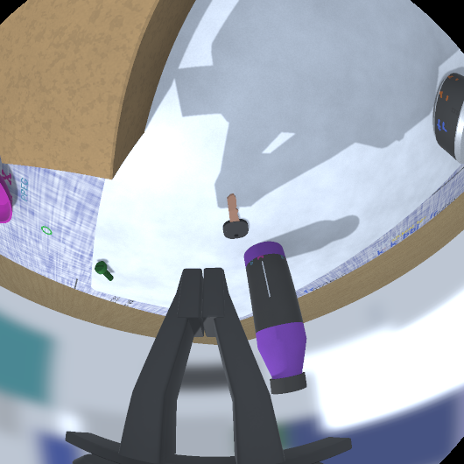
Ignoring left-right and up-down, how far ahead of the fingers along the approach axis is the key? Round it.
Answer: 6 cm
How far is the bolt in front of your fingers, counting only the direction they point? Round it.
Answer: 5 cm
How much more must the gripper move forward for its fingers to be level with the surface at (232,108)? Round it.
Answer: 4 cm
